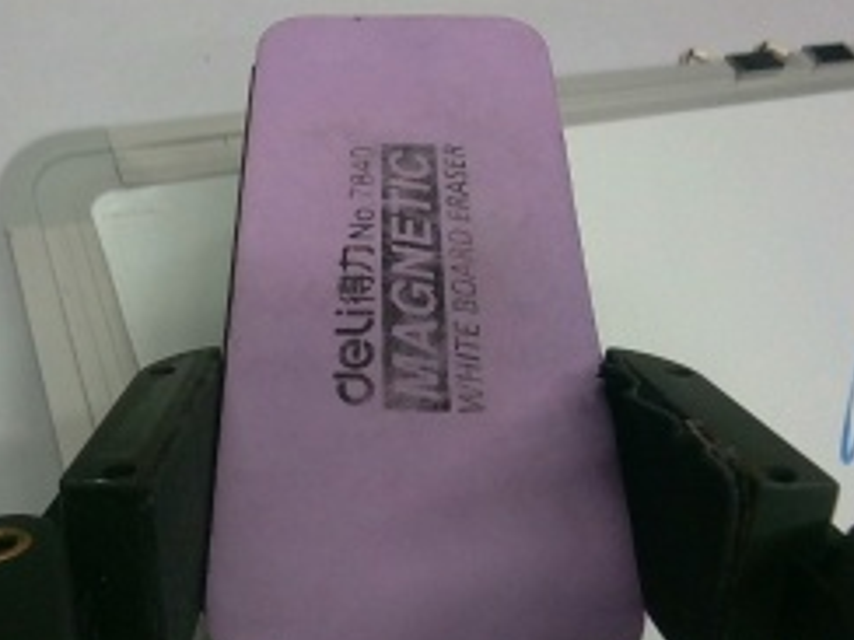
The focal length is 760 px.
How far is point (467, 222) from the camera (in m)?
0.098
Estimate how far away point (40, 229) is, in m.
0.150
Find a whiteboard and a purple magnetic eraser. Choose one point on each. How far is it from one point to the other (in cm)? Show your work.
Whiteboard: pixel (778, 211), depth ≈ 19.9 cm
Purple magnetic eraser: pixel (425, 575), depth ≈ 7.9 cm
Offset across the image ≈ 12.6 cm
Depth offset = 19.9 − 7.9 = 12.0 cm
Total distance = √(offset across the image² + depth offset²) = √(12.6² + 12.0²) = 17.4 cm
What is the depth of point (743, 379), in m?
0.168
